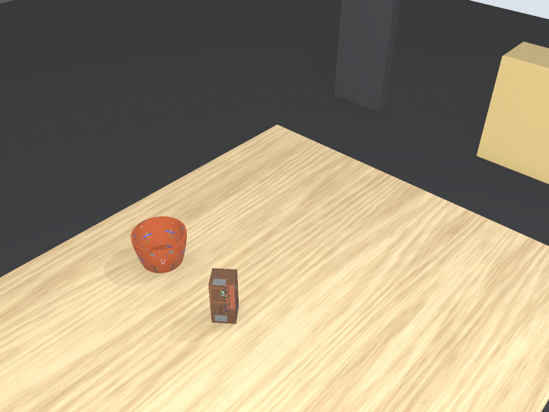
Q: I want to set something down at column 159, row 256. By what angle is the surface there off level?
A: About 83°.
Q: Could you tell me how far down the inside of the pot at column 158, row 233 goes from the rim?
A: About 6.0 centimetres.
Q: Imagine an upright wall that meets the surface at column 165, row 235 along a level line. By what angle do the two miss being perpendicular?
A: About 78°.
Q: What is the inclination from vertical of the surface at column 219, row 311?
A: About 0°.
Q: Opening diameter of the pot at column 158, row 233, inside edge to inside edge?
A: About 9.5 centimetres.
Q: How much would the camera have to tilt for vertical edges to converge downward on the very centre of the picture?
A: About 53°.
